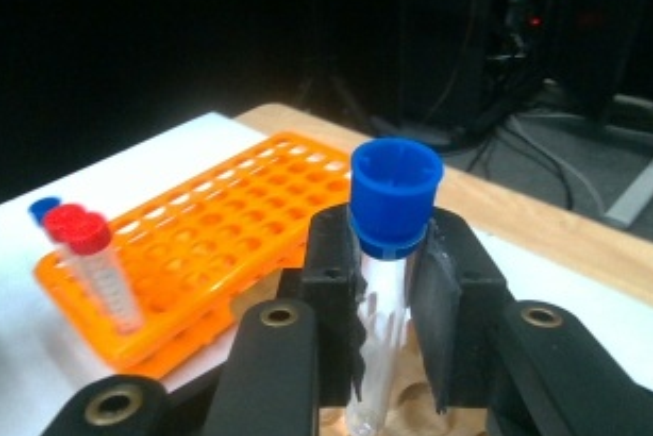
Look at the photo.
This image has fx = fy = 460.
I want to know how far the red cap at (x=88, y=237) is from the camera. Approx. 21.4 centimeters.
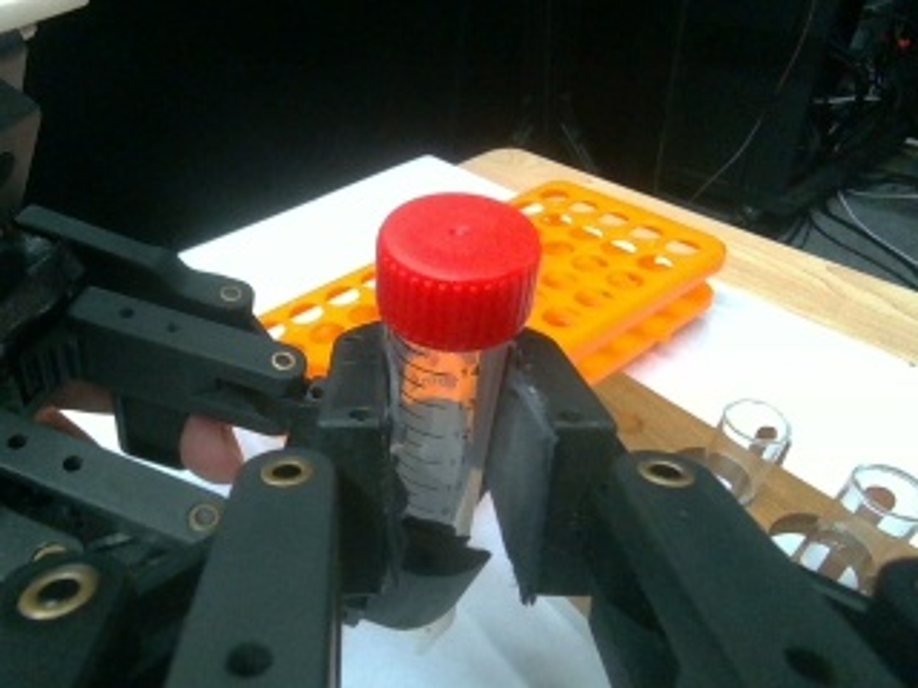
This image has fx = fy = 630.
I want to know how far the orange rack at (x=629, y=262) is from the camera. Approx. 32.2 centimeters.
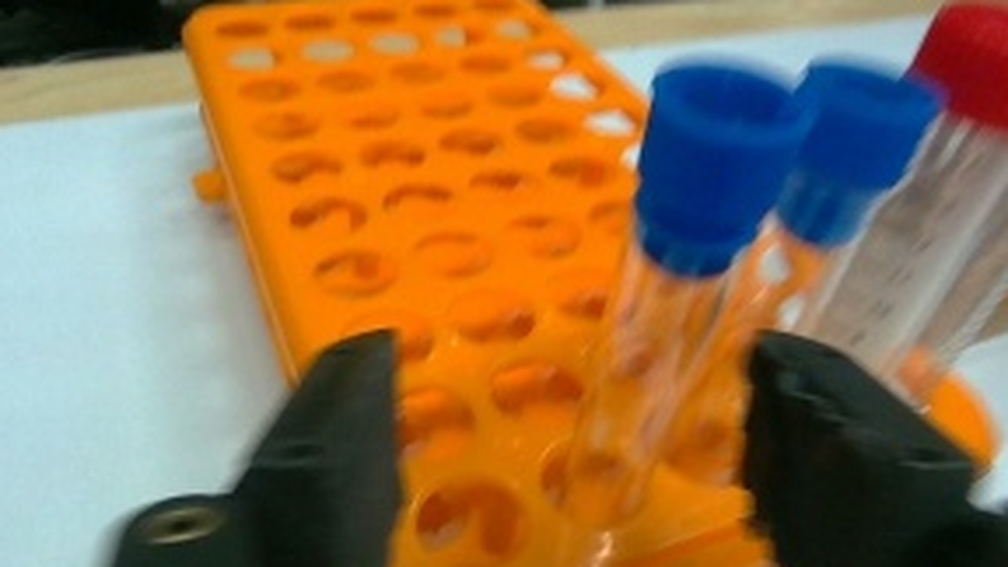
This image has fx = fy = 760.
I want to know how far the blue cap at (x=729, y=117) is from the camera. Approx. 7.9 centimeters.
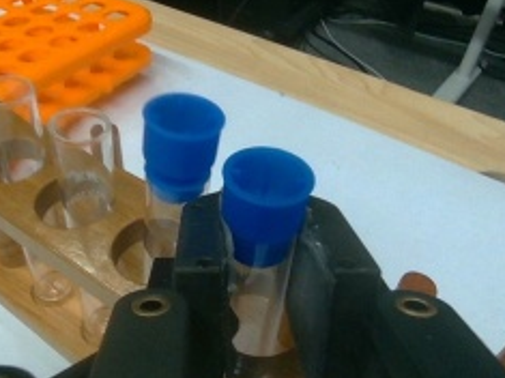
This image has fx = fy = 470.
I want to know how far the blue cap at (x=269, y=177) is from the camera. Approx. 7.3 centimeters.
